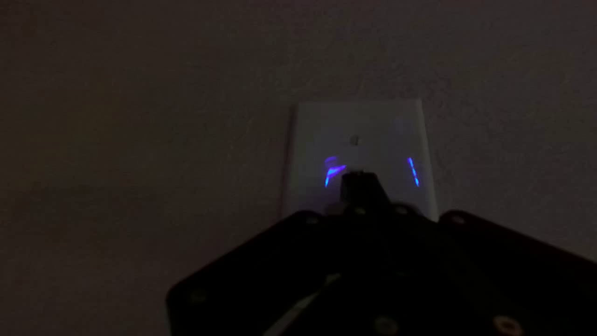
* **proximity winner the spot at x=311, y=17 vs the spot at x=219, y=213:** The spot at x=219, y=213
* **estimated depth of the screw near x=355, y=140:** 20.8 centimeters
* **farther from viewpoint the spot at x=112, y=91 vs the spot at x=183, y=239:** The spot at x=112, y=91
